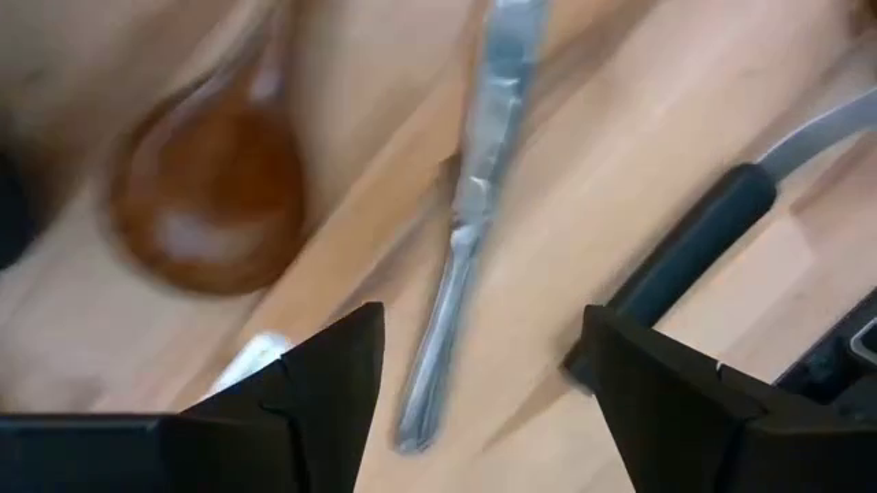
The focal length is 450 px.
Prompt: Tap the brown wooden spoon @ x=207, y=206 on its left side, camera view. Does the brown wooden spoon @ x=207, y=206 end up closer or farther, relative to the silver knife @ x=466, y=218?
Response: closer

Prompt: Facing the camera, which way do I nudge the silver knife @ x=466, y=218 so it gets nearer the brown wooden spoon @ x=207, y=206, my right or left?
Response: right

